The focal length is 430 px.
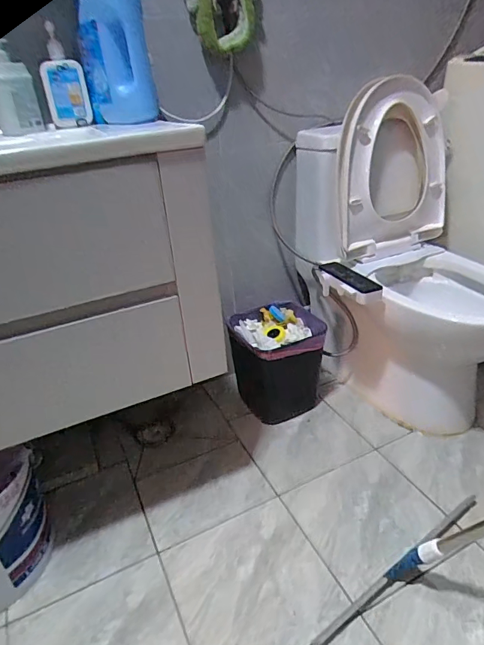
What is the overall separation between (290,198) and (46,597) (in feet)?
3.649

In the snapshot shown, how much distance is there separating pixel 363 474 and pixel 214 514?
37.7 cm

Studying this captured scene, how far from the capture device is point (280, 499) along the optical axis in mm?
1006

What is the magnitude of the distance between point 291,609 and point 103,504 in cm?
49.4

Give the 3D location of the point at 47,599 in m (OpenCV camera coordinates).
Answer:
(-0.379, 0.539, 0.838)

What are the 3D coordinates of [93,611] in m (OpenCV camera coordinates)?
(-0.281, 0.548, 0.817)

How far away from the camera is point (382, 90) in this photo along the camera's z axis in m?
1.037

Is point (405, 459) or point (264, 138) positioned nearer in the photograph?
point (405, 459)

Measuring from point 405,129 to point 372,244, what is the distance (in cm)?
29.9

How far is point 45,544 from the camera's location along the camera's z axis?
0.908m

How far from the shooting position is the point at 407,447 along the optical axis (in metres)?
1.118

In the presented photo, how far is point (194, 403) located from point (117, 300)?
0.603 metres

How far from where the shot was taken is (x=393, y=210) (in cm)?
115.2

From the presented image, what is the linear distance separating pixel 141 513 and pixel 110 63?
0.973 meters

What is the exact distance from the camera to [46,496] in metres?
1.023

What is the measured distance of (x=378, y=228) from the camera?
1.163 metres

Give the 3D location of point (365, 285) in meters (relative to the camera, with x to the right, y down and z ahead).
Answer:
(0.292, -0.087, 1.017)

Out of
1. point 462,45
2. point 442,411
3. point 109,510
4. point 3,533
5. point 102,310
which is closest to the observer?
point 102,310

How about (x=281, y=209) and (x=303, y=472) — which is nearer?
(x=303, y=472)

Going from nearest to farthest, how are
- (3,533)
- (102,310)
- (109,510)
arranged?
(102,310)
(3,533)
(109,510)

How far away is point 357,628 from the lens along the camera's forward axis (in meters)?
0.766

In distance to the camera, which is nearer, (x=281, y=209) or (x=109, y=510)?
(x=109, y=510)

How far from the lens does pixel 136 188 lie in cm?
65.9
